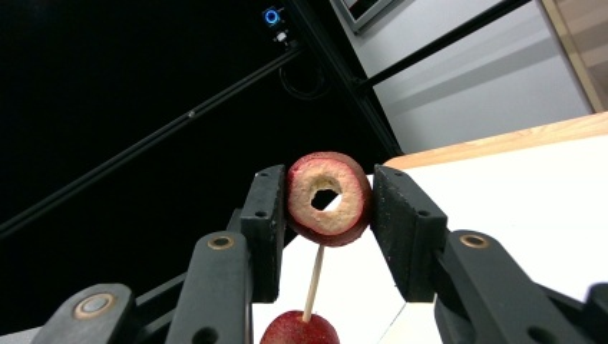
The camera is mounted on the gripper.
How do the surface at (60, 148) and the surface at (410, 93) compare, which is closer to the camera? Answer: the surface at (60, 148)
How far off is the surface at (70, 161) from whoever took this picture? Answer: around 41.2 inches
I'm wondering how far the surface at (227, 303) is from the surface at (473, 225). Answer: around 12.5 inches
